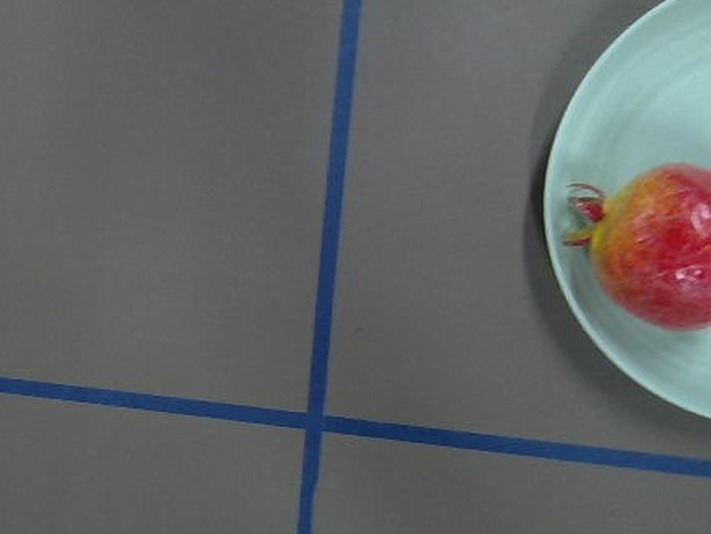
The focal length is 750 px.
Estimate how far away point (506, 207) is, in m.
0.413
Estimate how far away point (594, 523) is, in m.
0.425
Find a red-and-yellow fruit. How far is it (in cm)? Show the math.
Pixel: (679, 243)
Edges: (652, 169), (688, 328)
Size in the image = sqrt((688 - 652)**2 + (328 - 169)**2) = 163 px
Actual size ~ 7.6 cm
Depth = focal length * actual size / size in the image = 750 * 7.6 / 163 = 35.0 cm
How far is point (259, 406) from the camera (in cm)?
44.6
